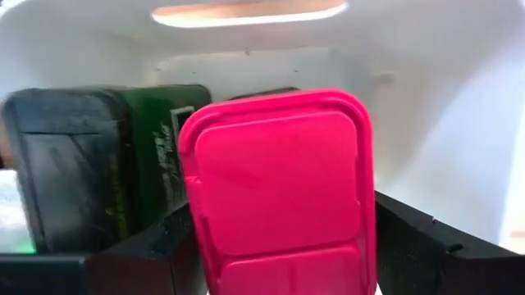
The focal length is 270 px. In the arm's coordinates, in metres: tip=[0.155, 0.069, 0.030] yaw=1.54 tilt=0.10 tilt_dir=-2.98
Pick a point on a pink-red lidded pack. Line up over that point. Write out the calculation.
Pink-red lidded pack: at (279, 179)
Spot straight below the gripper: (289, 196)
Gap right in the image ≈ -0.005 m
Gap up in the image ≈ 0.022 m
Image right, in the arm's axes = (cos(yaw), sin(yaw)) = (cos(1.54), sin(1.54)) = (0.031, 1.000)
Image up, in the arm's axes = (-sin(yaw), cos(yaw)) = (-1.000, 0.031)
Move = gap right × image right + gap up × image up = -0.005 × (0.031, 1.000) + 0.022 × (-1.000, 0.031) = (-0.022, -0.004) m
Target = tip + move = (0.155, 0.069) + (-0.022, -0.004) = (0.133, 0.065) m
Length of the move = √((-0.022)² + (-0.004)²) = 0.022 m
Already lined up (within 0.02 m)? 0.022 ≥ 0.02, so no
